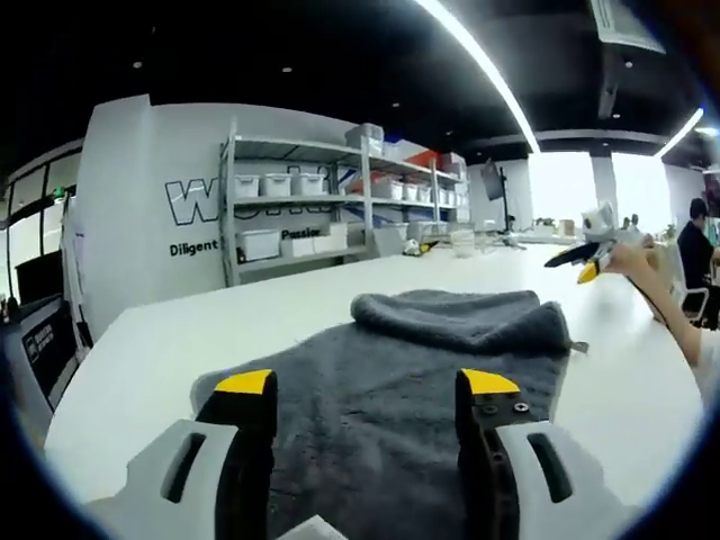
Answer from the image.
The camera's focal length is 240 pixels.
Need depth of the spot at pixel (407, 144) from the camera. [m] Reply in plain English.

In this image, the depth of the spot at pixel (407, 144) is roughly 4.23 m.

Is the spot at pixel (270, 335) less than 0.27 m from the camera? Return a boolean.

false

closer to camera: the spot at pixel (537, 210) or the spot at pixel (303, 135)? Reply in plain English.

Of the spot at pixel (537, 210) and the spot at pixel (303, 135), the one in front from the camera's view is the spot at pixel (303, 135).

